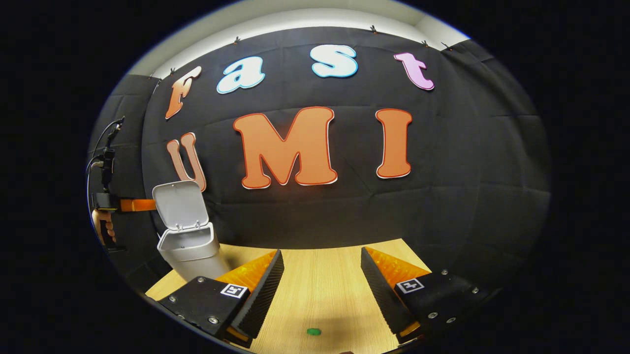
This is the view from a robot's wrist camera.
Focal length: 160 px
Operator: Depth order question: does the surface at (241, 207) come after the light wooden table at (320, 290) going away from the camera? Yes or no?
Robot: Yes.
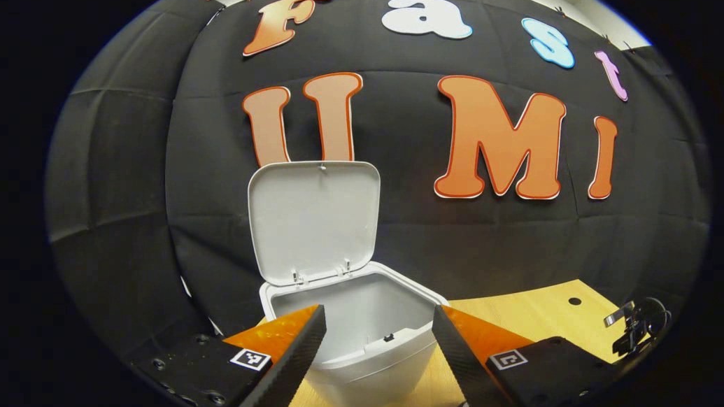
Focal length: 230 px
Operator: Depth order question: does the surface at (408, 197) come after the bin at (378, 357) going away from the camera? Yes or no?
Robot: Yes.
